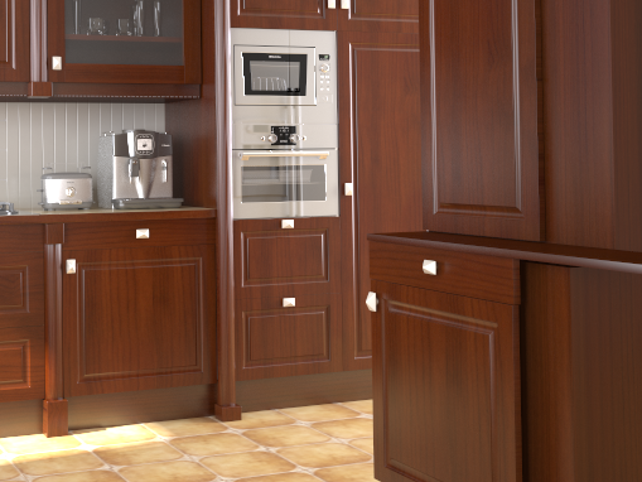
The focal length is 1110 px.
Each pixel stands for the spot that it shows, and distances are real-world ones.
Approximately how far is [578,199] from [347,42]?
214 cm

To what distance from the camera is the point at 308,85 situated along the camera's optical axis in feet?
14.9

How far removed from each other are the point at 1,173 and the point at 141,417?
3.82 feet

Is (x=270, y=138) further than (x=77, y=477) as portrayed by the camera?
Yes

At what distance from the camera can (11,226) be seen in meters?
3.99

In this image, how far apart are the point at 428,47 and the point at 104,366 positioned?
1857mm

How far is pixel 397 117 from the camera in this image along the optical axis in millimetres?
4734

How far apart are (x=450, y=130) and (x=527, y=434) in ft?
2.72

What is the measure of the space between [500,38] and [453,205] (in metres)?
0.48

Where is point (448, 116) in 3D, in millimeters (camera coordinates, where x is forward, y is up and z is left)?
(3039, 336, -341)

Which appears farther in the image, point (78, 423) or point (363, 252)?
point (363, 252)

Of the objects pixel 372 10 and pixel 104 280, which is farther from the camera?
pixel 372 10

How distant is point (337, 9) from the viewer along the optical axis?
15.0 ft

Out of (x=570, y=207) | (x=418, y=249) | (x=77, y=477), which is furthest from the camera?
(x=77, y=477)

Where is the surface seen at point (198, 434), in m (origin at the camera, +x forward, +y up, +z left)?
(4.15, -0.71, 0.45)

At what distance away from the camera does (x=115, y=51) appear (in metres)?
4.26

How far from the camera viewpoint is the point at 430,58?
3.10m

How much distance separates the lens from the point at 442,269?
2.81m

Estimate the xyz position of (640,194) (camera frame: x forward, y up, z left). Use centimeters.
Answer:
(258, 11, -70)

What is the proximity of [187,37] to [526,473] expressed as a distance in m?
2.39

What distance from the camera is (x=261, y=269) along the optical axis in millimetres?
4480

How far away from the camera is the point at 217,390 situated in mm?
4431

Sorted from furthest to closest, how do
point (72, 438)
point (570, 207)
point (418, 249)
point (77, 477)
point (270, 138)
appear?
point (270, 138) → point (72, 438) → point (77, 477) → point (418, 249) → point (570, 207)
